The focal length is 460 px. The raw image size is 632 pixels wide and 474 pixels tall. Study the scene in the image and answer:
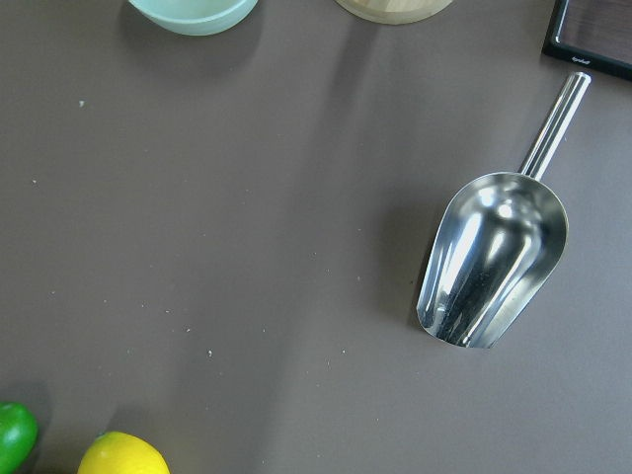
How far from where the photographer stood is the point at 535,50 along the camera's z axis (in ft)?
1.390

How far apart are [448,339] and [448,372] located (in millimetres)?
32

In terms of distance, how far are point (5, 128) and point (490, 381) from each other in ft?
1.595

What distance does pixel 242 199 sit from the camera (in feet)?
1.334

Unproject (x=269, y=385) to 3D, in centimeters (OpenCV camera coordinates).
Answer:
(-4.1, 12.6, 38.5)

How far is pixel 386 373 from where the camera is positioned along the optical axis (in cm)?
38.5

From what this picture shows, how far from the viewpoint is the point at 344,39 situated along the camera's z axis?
42.7cm

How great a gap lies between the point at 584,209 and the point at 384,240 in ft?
0.584

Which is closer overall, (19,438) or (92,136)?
(19,438)

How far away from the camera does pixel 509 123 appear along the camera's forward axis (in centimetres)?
41.4

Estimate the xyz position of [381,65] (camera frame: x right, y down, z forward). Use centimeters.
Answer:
(6.0, -15.7, 42.3)

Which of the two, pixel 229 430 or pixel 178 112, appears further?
pixel 178 112

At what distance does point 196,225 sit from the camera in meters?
0.404

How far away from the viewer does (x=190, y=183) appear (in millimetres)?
409

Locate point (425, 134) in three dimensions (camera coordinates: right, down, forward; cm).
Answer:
(9.8, -9.1, 41.3)

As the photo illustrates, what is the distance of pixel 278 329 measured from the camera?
391 millimetres

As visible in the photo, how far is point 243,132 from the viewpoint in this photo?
0.415 m

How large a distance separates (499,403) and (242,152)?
1.013 ft

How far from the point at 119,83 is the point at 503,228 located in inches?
14.38

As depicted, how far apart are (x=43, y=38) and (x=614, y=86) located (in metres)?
0.534

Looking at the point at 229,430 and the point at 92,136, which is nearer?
the point at 229,430
